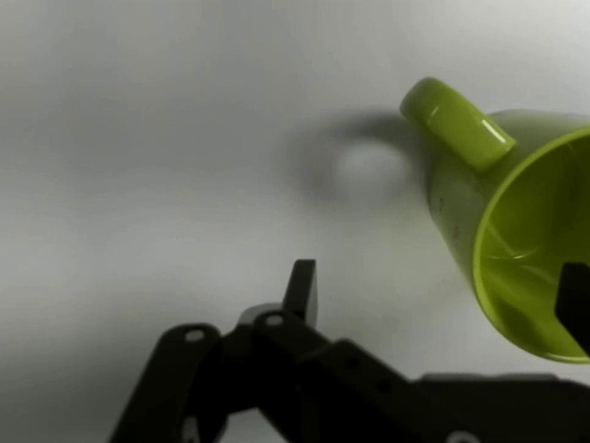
Does the handle measure less than 2.8 centimetres from side to side? True or false? true
How long is the handle please? 4.5 centimetres
Guess how far the handle is from the lens. 16.6 centimetres
